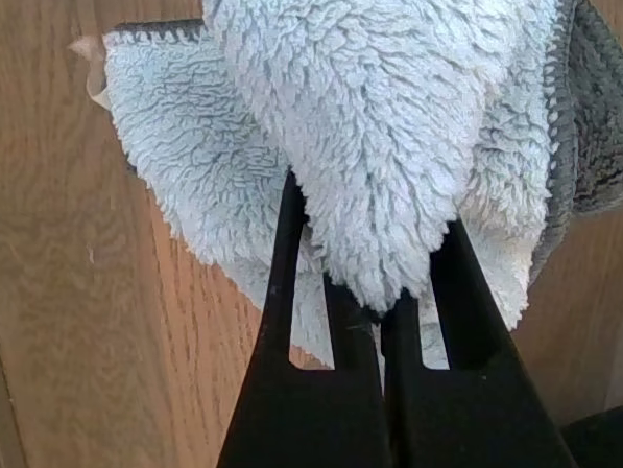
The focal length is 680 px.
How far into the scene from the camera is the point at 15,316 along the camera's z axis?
558 millimetres

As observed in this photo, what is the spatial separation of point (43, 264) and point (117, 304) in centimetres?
6.6

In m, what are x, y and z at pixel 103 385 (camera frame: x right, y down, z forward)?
(-0.180, 0.131, 0.592)

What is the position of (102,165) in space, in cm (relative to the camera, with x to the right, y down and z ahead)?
(-15.2, -5.0, 48.8)

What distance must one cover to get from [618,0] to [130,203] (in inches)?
14.30

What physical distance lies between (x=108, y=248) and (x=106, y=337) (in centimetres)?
8.8

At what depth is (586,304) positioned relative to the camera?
1.762ft

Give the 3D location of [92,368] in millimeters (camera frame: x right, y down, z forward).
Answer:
(-187, 114, 582)

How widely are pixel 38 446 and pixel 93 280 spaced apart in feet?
0.65

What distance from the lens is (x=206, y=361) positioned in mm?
578

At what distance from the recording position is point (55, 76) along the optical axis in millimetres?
454

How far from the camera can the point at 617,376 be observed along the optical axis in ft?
1.87

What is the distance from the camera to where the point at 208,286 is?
0.54m

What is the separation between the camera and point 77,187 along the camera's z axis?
0.50m

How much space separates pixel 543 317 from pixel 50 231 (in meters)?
0.39

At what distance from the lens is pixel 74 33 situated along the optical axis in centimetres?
43.8

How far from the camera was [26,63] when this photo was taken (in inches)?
17.71
